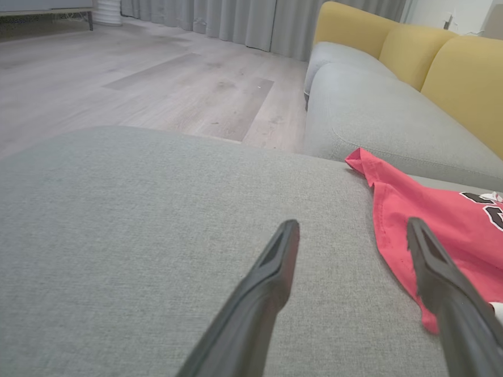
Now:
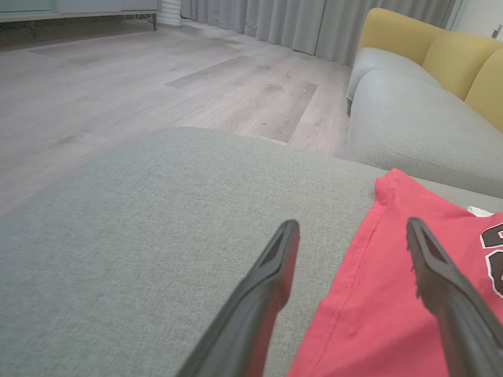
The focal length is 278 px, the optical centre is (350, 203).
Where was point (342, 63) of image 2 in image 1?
[299, 59]
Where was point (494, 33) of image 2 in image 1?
[445, 25]
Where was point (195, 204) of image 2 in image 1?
[100, 210]
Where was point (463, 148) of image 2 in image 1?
[417, 135]
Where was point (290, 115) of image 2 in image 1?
[245, 113]
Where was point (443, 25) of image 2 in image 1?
[397, 18]
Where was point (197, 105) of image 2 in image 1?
[139, 106]
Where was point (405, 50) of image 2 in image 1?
[361, 44]
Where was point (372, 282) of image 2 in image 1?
[308, 280]
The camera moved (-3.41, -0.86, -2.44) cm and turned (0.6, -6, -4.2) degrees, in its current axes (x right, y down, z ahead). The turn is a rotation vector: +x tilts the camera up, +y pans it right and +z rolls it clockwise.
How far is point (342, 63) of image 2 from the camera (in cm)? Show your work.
Match in image 1: (299, 59)
Lens distortion: small
With the camera's turn undone = (299, 59) rotated by (-0.6, 6, 4.2) degrees = (339, 62)
Shift in x = 339 - 342 = -3 px, too small to triangulate
Depth ≈ 360.5 cm
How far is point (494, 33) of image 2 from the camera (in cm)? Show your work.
Match in image 1: (445, 25)
Lens distortion: small
With the camera's turn undone = (445, 25) rotated by (-0.6, 6, 4.2) degrees = (492, 30)
Shift in y = 30 - 33 = -3 px, too small to triangulate
Depth ≈ 212.5 cm
